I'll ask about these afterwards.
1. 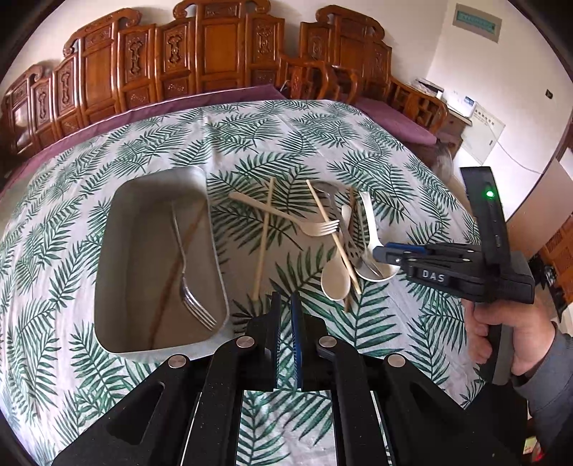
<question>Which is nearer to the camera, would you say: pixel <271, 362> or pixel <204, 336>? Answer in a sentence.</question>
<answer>In this photo, of pixel <271, 362> and pixel <204, 336>, the one closer to the camera is pixel <271, 362>.</answer>
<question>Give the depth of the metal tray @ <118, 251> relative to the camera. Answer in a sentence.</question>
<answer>Relative to the camera, the metal tray @ <118, 251> sits at a depth of 19.4 cm.</answer>
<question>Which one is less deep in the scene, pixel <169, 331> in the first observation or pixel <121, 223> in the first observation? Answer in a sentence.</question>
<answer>In the comparison between pixel <169, 331> in the first observation and pixel <121, 223> in the first observation, the closer to the camera is pixel <169, 331> in the first observation.</answer>
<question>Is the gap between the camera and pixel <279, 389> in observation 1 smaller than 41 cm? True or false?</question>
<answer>True.</answer>
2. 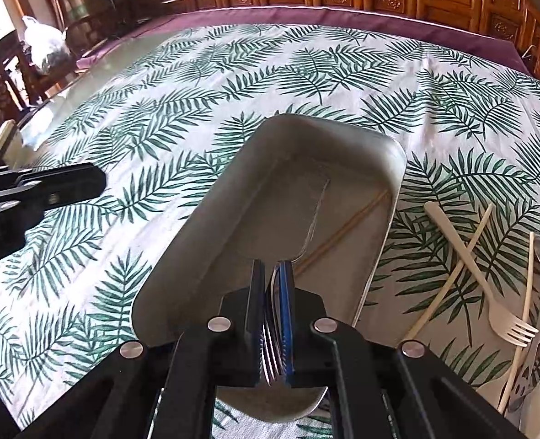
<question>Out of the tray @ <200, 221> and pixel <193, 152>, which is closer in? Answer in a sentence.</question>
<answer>The tray @ <200, 221> and pixel <193, 152> differ in depth, and the closer of them is the tray @ <200, 221>.</answer>
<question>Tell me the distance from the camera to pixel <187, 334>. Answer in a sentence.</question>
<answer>From where the picture was taken, pixel <187, 334> is about 7.5 cm away.</answer>
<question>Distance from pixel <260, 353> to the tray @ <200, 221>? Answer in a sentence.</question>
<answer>Pixel <260, 353> lies at a distance from the tray @ <200, 221> of about 13.1 cm.</answer>
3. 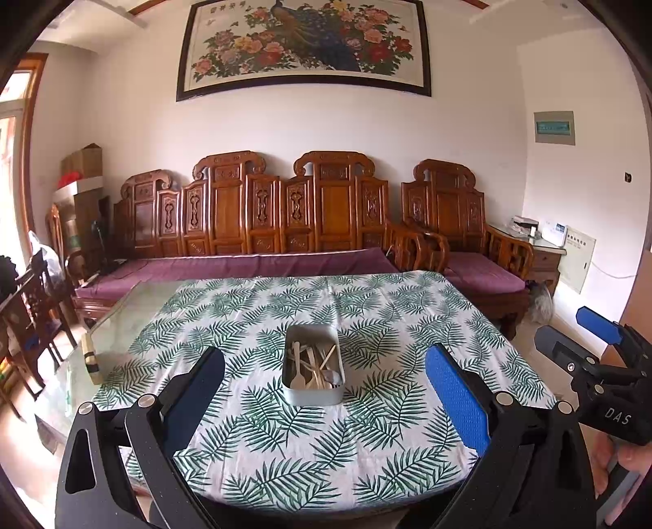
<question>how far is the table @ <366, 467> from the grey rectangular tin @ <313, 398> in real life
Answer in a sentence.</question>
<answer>The segment joining the grey rectangular tin @ <313, 398> and the table @ <366, 467> has a length of 16.8 cm.</answer>
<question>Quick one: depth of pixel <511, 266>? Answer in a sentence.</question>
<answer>From where the picture was taken, pixel <511, 266> is about 131.3 cm away.</answer>
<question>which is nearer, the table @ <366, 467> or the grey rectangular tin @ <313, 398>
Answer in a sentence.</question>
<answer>The nearer to the camera, of the table @ <366, 467> and the grey rectangular tin @ <313, 398>, is the table.</answer>
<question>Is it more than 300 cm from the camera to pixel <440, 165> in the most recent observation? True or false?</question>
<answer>False.</answer>
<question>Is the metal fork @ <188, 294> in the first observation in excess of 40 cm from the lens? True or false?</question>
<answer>False.</answer>
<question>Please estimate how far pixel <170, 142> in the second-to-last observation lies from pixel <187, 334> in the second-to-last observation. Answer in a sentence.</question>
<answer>The Euclidean distance from pixel <170, 142> in the second-to-last observation to pixel <187, 334> in the second-to-last observation measures 29.1 cm.</answer>
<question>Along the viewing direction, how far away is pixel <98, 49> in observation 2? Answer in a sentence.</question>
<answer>The distance between the lens and pixel <98, 49> in observation 2 is 108.2 cm.</answer>
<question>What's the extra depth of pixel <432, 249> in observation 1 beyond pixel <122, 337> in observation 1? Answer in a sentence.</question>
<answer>Compared with pixel <122, 337> in observation 1, pixel <432, 249> in observation 1 is farther from the lens by 5.6 cm.</answer>
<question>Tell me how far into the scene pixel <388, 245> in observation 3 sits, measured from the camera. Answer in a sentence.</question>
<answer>From the lens, pixel <388, 245> in observation 3 is about 155.8 cm away.</answer>
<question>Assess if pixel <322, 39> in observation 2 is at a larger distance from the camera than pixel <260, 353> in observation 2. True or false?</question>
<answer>True.</answer>
